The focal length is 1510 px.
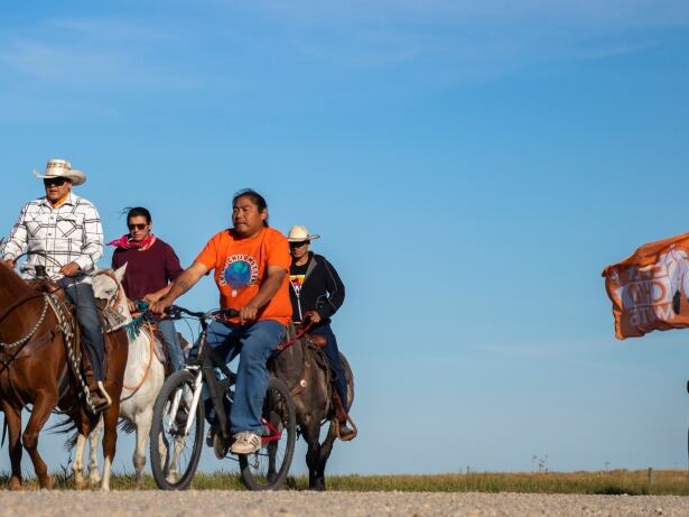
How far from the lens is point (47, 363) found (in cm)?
1534

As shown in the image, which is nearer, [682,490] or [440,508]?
[440,508]

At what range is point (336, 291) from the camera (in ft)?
61.3

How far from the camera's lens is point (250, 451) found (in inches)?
552

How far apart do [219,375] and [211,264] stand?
1.07 m

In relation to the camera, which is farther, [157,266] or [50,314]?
[157,266]

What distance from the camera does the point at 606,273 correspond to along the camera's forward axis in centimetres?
3263

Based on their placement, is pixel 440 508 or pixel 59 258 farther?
pixel 59 258

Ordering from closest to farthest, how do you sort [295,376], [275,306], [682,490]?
[275,306]
[295,376]
[682,490]

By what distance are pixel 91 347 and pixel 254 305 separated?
2825 millimetres

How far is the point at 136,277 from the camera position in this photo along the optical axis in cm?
1890

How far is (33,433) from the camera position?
14969 mm

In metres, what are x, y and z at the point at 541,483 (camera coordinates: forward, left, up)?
(22.46, -2.92, -3.34)

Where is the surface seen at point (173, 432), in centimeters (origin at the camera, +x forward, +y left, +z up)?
(1363, 155, -157)

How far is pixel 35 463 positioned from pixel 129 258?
437 cm

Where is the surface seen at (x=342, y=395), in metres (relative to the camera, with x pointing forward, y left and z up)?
(18.85, 0.03, -1.71)

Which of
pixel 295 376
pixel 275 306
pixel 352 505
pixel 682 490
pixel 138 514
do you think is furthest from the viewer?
pixel 682 490

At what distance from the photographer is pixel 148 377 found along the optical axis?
1793cm

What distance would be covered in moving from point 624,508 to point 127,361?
634 cm

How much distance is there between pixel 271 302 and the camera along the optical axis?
565 inches

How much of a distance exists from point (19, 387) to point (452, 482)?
8.33 meters

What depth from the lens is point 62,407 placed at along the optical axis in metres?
16.4

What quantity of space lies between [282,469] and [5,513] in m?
5.76
